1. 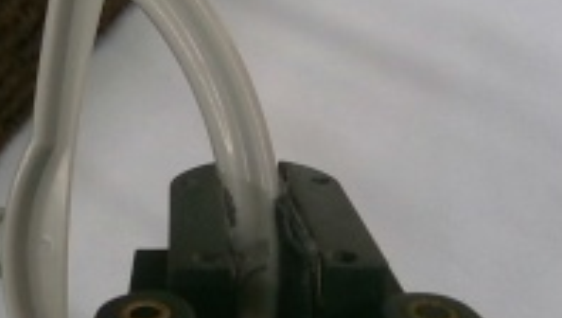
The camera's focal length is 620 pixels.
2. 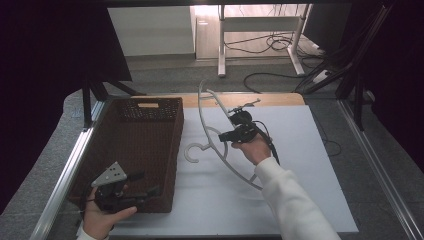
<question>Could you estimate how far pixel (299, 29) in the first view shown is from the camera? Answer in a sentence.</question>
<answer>Pixel (299, 29) in the first view shown lies at roughly 25.8 cm from the camera.</answer>
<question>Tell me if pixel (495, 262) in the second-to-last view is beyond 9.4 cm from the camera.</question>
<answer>yes</answer>
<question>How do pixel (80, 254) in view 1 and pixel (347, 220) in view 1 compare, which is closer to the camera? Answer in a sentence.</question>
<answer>When pixel (80, 254) in view 1 and pixel (347, 220) in view 1 are compared by distance to the camera, the closer is pixel (347, 220) in view 1.</answer>
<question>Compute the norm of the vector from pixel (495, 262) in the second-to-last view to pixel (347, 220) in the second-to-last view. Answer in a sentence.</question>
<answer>distance from pixel (495, 262) in the second-to-last view to pixel (347, 220) in the second-to-last view is roughly 13.8 cm</answer>
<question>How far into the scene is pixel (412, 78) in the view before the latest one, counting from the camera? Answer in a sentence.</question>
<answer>The camera is separated from pixel (412, 78) in the view before the latest one by 24.1 cm.</answer>
